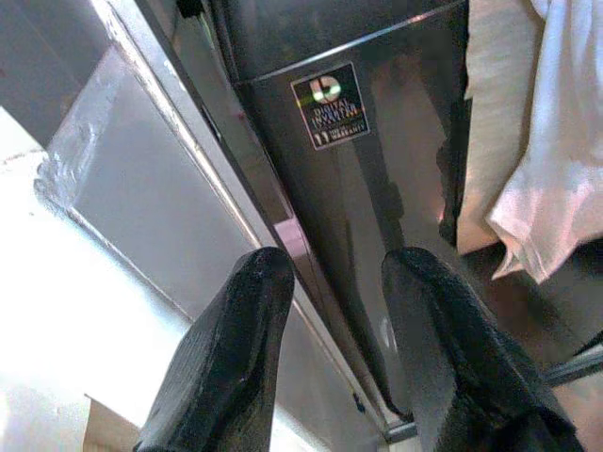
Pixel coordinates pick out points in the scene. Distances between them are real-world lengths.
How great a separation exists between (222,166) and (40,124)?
16.0cm

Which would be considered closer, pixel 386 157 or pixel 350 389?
pixel 386 157

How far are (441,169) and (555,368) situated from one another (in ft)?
2.047

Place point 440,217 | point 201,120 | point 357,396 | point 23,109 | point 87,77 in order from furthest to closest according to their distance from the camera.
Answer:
point 357,396
point 440,217
point 201,120
point 87,77
point 23,109

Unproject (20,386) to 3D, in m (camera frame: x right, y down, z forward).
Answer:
(-0.112, 0.062, 0.150)

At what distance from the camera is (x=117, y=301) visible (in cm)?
16.1

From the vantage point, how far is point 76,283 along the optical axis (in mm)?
150

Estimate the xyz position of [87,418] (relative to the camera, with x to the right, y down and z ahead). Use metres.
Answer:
(-0.100, 0.088, 0.175)

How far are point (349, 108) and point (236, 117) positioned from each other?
91mm

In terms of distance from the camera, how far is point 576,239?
40.7 cm

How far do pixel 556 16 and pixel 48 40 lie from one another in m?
0.306

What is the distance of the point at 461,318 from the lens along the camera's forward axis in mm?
66

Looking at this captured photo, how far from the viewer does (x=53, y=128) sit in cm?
13.4

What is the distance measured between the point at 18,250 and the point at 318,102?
22.8 centimetres

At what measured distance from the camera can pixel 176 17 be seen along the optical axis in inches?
10.32

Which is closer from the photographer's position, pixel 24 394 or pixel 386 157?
pixel 24 394

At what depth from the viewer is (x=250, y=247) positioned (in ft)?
0.966

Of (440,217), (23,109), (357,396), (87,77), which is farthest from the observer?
(357,396)

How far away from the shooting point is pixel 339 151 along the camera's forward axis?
33.1 centimetres

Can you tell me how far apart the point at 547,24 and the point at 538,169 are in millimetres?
128

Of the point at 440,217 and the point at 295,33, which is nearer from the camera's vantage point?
the point at 295,33

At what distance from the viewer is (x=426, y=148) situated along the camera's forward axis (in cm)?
33.2

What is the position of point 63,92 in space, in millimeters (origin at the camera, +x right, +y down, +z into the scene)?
(-94, -53, 148)
